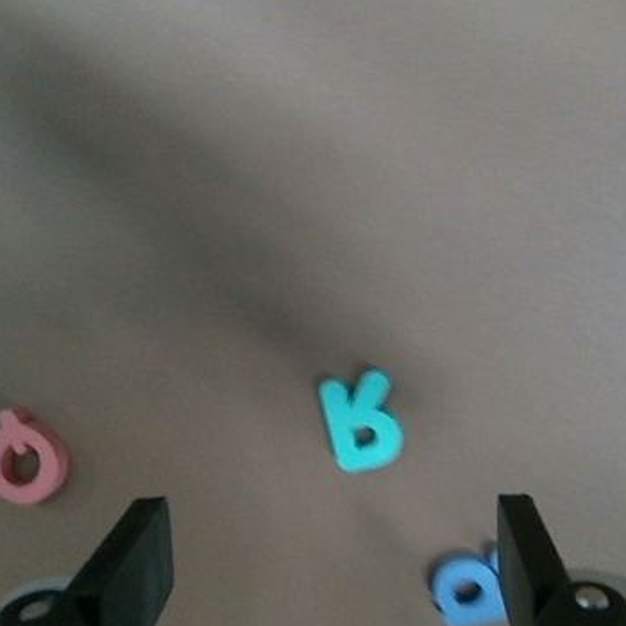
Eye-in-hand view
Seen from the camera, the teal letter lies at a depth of 255 millimeters.
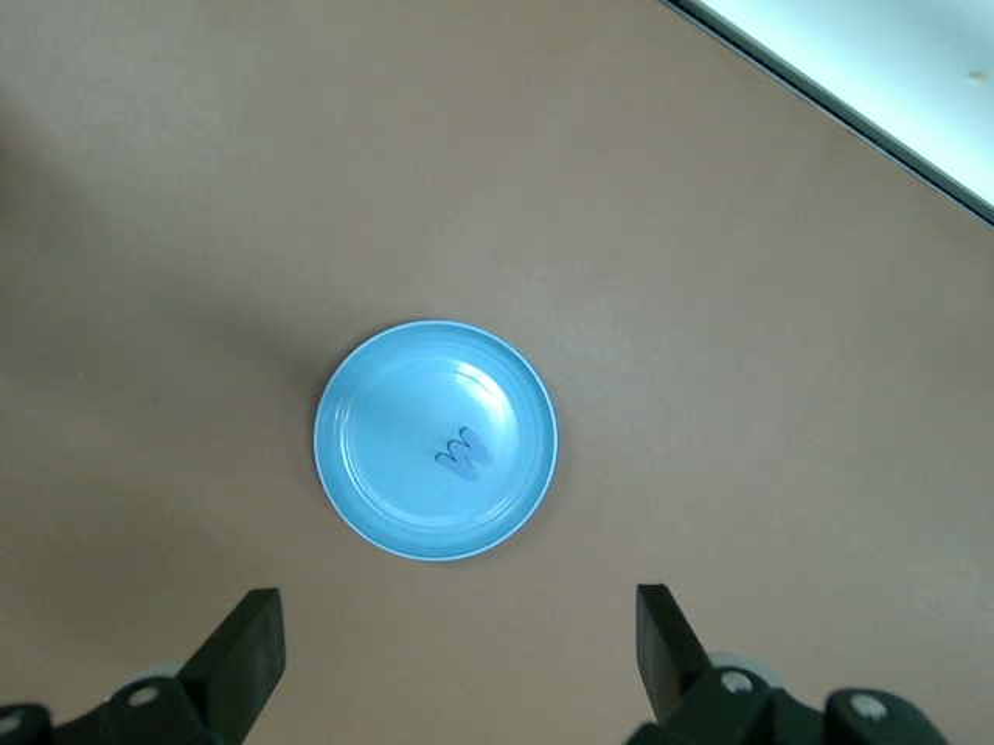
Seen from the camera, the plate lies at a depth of 502 millimeters.
